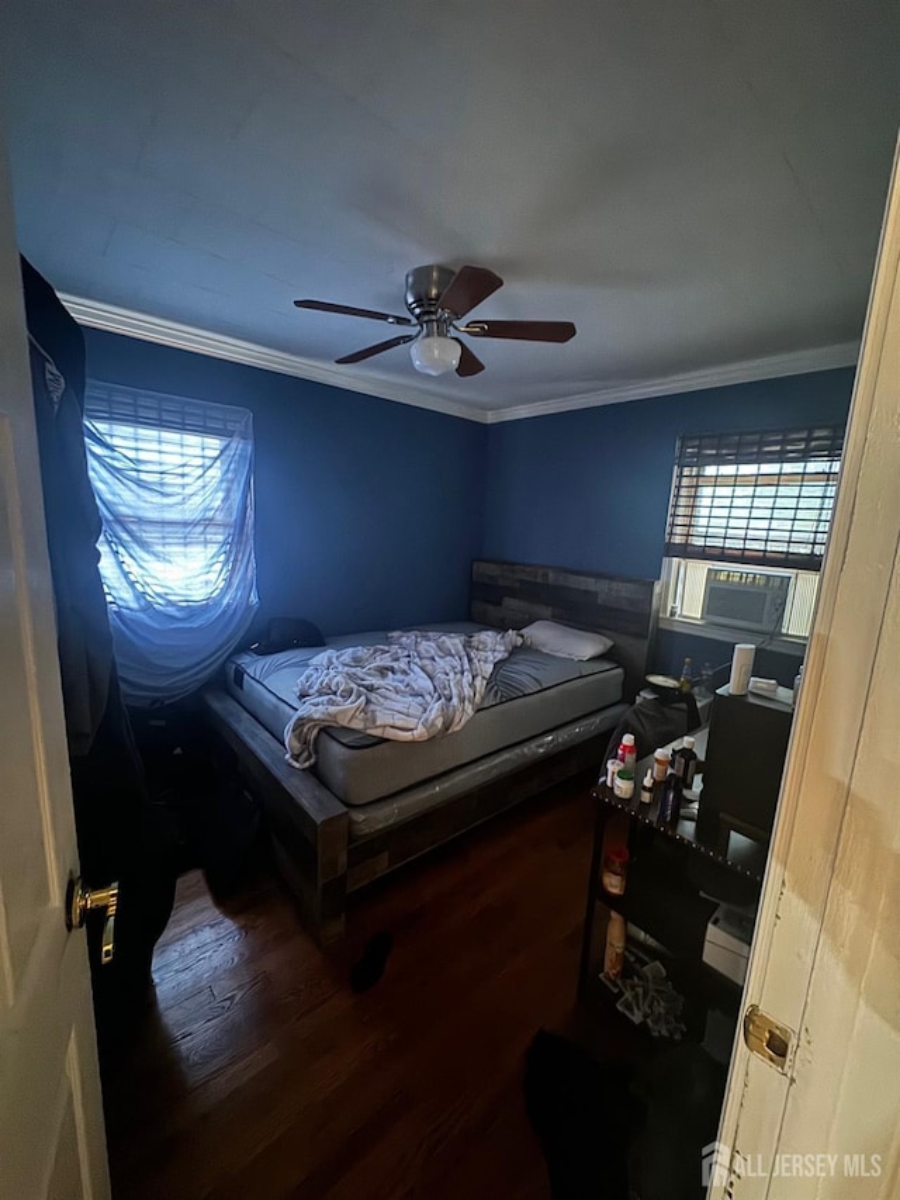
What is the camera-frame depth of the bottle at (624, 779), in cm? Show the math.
Edge pixels: (624, 764), (623, 799)
Real span parallel to the image plane ≈ 10.8 cm
Apparent span = √((624 - 623)² + (799 - 764)²) = 35 px
Focal length ≈ 470 px
Distance = focal length · real span / apparent span = 470 · 10.8 / 35 = 145.0 cm
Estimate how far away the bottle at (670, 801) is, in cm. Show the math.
Edge pixels: (673, 770), (665, 825)
Real span parallel to the image plane ≈ 15.4 cm
Apparent span = √((673 - 665)² + (825 - 770)²) = 56 px
Distance = focal length · real span / apparent span = 470 · 15.4 / 56 = 129.2 cm
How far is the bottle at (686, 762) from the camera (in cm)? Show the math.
Edge pixels: (685, 736), (685, 787)
Real span parallel to the image plane ≈ 15.8 cm
Apparent span = 787 - 736 = 51 px
Distance = focal length · real span / apparent span = 470 · 15.8 / 51 = 145.6 cm
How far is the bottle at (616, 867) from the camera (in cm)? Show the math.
Edge pixels: (617, 845), (612, 896)
Real span parallel to the image plane ≈ 16.2 cm
Apparent span = √((617 - 612)² + (896 - 845)²) = 51 px
Distance = focal length · real span / apparent span = 470 · 16.2 / 51 = 149.3 cm
